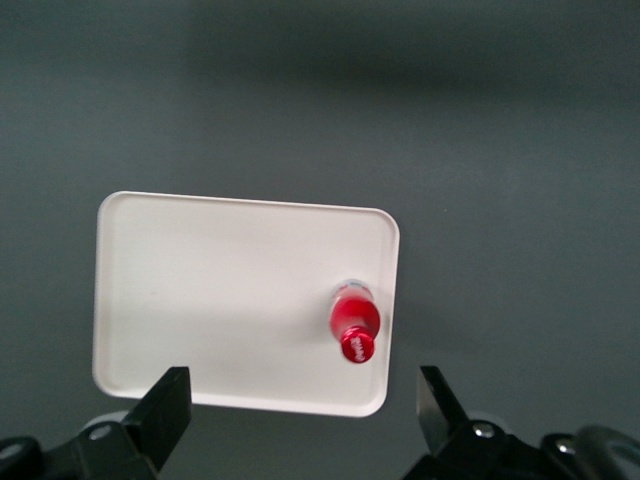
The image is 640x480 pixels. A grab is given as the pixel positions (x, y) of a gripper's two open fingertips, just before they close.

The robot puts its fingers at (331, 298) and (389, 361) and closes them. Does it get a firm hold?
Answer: Yes

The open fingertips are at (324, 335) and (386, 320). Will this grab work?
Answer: Yes

